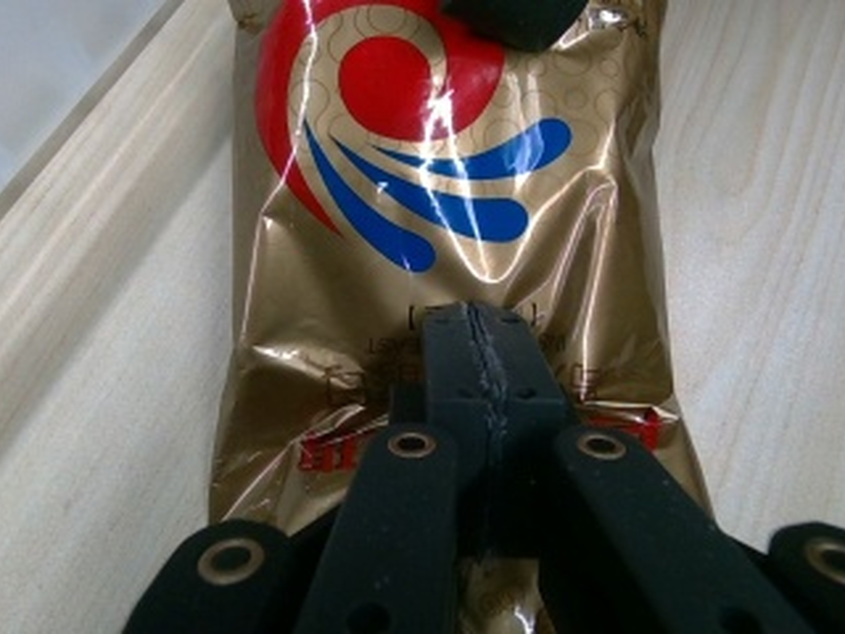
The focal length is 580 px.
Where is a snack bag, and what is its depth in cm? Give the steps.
Position in the image: (444, 183)
Endpoints: (236, 265), (661, 265)
Apparent span = 661 - 236 = 425 px
True span ~ 7.2 cm
Depth = focal length * true span / apparent span = 580 * 7.2 / 425 = 9.8 cm
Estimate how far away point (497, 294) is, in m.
0.093
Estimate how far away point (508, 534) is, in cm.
7.9
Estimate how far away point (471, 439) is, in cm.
7.4
